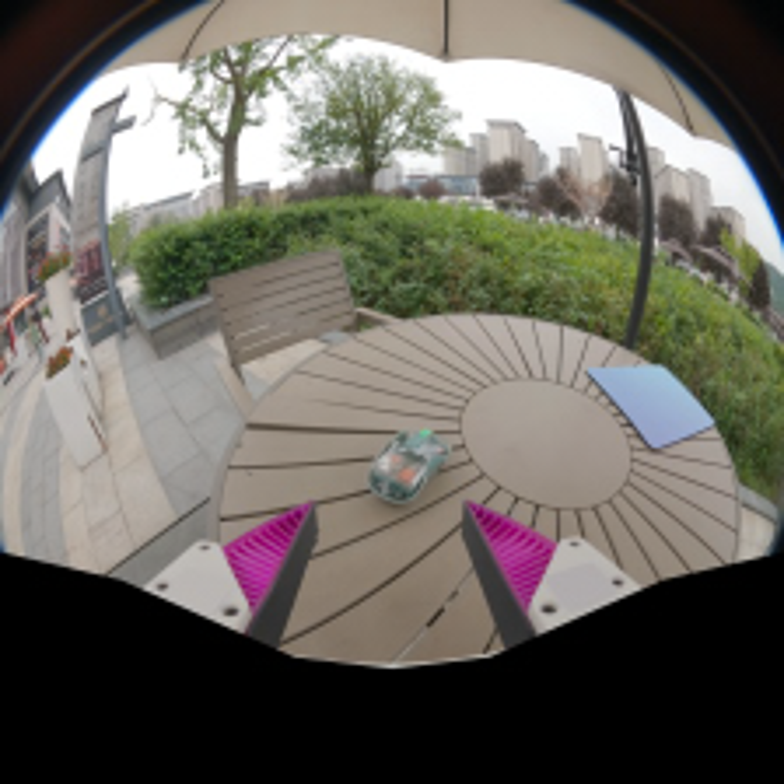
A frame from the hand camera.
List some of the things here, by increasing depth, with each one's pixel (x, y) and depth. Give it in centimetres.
1. clear plastic container: [407, 463]; 29.1 cm
2. brown wooden chair: [299, 299]; 95.6 cm

